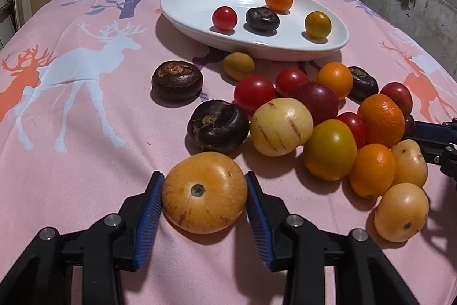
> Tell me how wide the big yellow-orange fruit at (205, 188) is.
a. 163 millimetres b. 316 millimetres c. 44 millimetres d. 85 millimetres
c.
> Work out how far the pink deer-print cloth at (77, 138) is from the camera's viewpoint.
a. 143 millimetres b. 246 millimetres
a.
